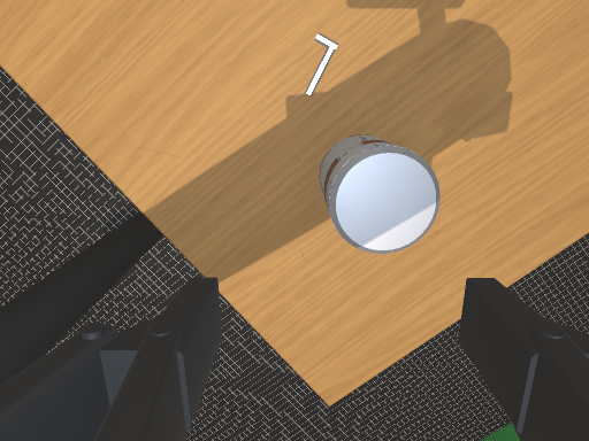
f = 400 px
Question: Please give the three-axis offset from the jaws to the surface at (x=184, y=77).
Answer: left: 0.115 m / up: 0.074 m / forward: 0.256 m

Question: Up or down in my own frame, to aim at the hex key?
Answer: up

Question: Could you tell me the side and height adjustment to line the gripper up with the surface at (x=369, y=155)?
Answer: right: 0.030 m / up: 0.023 m

Question: Which is nearer to the fingertips of the gripper, the can or the surface at (x=215, y=191)?
Answer: the can

